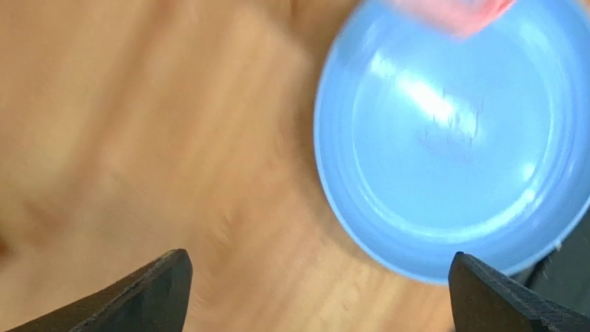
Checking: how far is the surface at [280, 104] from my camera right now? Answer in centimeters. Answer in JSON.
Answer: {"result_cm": 30.8}
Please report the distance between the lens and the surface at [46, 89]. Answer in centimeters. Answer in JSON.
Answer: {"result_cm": 28.9}
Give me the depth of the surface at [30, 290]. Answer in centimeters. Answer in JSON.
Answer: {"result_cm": 29.8}
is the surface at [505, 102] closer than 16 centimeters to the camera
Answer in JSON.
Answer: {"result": false}
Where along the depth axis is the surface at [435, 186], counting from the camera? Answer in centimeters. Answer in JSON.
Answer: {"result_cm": 32.5}
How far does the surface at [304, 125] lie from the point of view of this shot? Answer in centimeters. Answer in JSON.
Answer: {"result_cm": 31.2}
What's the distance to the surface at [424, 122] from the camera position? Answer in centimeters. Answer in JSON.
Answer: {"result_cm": 31.9}
